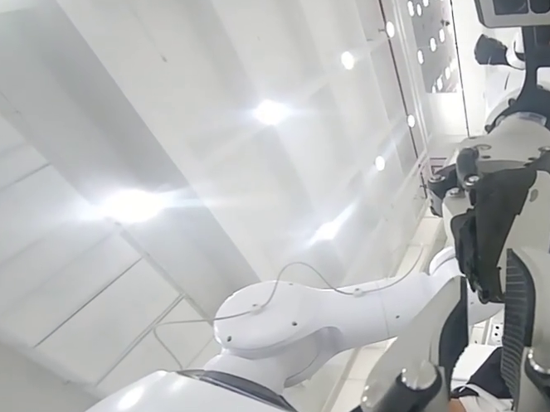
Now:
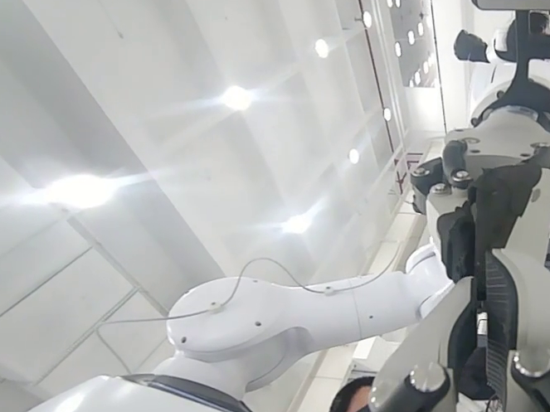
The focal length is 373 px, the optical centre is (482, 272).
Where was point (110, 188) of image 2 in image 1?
[158, 202]
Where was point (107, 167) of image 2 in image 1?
[154, 183]
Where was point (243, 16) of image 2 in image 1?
[274, 34]
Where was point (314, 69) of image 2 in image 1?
[341, 81]
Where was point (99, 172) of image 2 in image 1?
[148, 188]
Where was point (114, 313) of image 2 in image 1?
[164, 319]
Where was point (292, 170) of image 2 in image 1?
[321, 179]
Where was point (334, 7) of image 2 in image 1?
[358, 19]
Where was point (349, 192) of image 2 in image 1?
[375, 198]
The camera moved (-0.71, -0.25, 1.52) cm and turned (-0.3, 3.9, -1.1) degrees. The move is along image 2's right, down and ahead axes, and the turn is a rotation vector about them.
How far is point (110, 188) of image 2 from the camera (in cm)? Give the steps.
Same point in image 1: (158, 202)
Lens distortion: small
With the camera's turn undone = (158, 202) rotated by (0.3, -3.9, 1.1) degrees = (112, 188)
Disparity in x = 112 - 110 = 2 px, too small to triangulate
Depth by eye ≈ 284.7 cm
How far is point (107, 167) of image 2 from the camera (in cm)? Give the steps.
Same point in image 1: (154, 183)
Lens distortion: small
With the camera's turn undone = (154, 183) rotated by (0.3, -3.9, 1.1) degrees = (107, 168)
Disparity in y = 168 - 167 = 1 px, too small to triangulate
Depth by eye ≈ 280.8 cm
